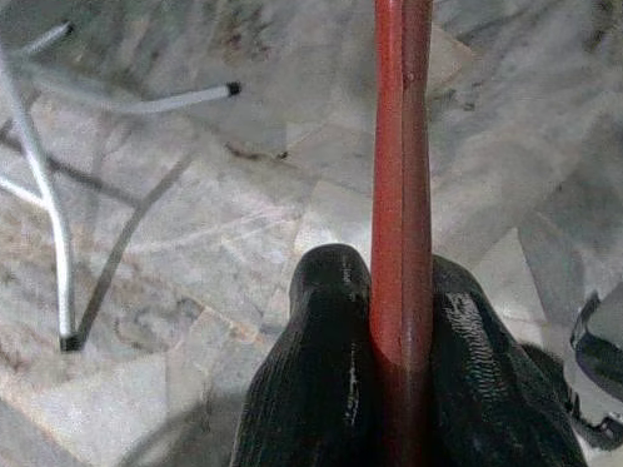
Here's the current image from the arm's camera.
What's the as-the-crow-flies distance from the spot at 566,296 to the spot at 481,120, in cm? roughly 35.0 centimeters
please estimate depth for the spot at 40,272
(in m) roughly 0.934 meters
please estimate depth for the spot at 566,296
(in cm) roughly 76.6 centimeters
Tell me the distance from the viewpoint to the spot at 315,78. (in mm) roughly 1012 millimeters
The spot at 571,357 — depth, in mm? roughly 480 millimeters
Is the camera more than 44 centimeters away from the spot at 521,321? yes
